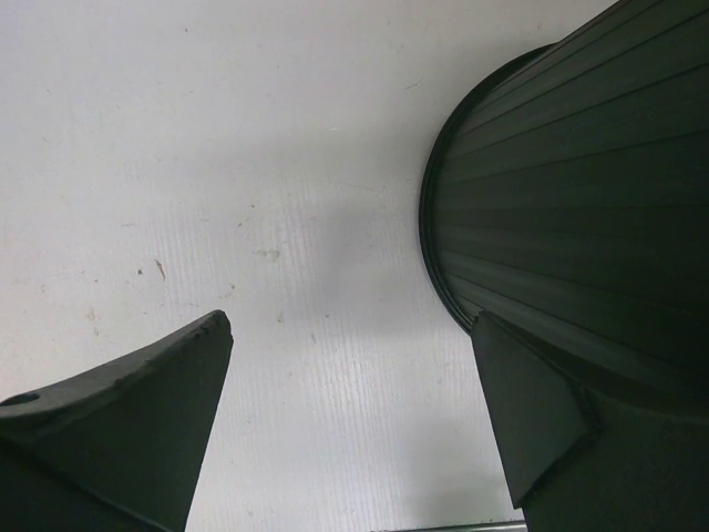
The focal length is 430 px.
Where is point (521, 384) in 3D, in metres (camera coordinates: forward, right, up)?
(0.107, 0.041, -0.029)

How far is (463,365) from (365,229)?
127 millimetres

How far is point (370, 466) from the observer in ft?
1.11

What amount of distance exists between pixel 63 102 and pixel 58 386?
12.08 inches

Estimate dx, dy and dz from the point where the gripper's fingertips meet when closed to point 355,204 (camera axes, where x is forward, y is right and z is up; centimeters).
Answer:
(16.5, 0.1, 6.5)

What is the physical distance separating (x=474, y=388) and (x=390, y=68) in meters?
0.24

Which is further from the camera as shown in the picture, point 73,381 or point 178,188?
point 178,188

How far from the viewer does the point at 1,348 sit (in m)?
0.33

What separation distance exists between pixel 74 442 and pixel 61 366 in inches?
12.95

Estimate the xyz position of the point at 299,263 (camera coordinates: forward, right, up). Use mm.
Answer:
(320, -42, 4)

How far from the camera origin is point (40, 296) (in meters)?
0.33

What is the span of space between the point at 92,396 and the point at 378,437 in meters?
0.29

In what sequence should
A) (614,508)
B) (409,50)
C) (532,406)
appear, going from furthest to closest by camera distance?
(409,50) > (532,406) > (614,508)

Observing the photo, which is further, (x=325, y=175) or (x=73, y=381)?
(x=325, y=175)

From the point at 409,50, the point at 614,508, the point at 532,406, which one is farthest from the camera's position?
the point at 409,50

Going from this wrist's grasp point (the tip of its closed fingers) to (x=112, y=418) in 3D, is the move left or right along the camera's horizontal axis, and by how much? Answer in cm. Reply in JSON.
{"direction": "left", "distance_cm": 4.2}

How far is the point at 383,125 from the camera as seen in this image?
0.31m

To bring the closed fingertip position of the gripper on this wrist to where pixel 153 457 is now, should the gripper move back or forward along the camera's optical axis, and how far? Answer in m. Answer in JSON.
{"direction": "back", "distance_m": 0.057}

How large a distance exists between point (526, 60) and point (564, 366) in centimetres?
26.4

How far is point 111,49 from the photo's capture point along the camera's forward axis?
0.30 m

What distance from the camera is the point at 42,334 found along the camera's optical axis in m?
0.33

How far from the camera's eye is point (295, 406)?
33.4 cm

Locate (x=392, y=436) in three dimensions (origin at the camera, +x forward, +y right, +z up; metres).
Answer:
(0.336, 0.028, -0.130)

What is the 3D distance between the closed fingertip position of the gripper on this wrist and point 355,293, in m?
0.17

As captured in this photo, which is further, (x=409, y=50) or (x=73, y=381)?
(x=409, y=50)

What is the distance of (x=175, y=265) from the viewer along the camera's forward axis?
12.67 inches

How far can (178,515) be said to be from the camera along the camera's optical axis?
0.348 feet
